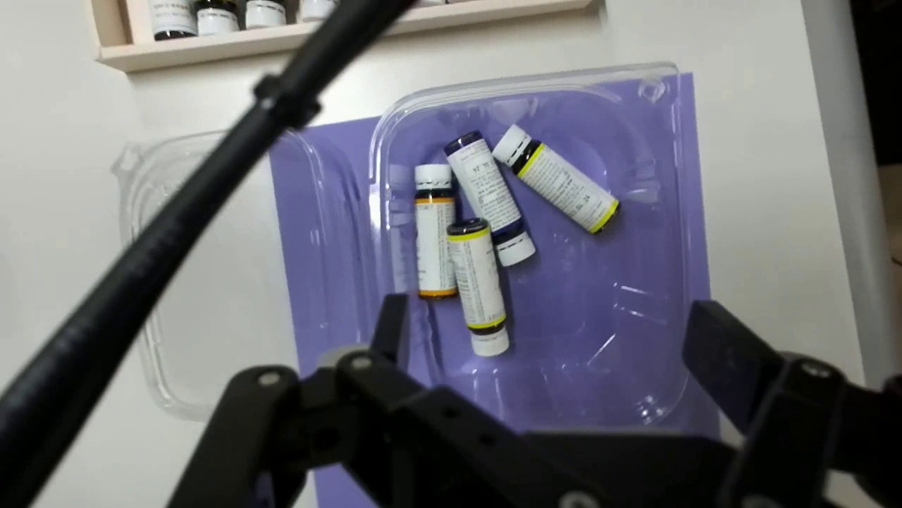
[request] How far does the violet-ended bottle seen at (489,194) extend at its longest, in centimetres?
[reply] 7.9
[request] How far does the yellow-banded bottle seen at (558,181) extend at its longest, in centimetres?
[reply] 7.6
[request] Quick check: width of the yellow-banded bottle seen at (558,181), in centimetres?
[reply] 2.4
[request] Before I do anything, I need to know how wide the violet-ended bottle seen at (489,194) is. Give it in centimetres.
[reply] 2.4
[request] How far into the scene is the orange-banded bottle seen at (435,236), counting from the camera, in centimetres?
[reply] 29.4
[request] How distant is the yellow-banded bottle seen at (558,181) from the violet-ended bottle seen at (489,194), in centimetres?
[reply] 3.9
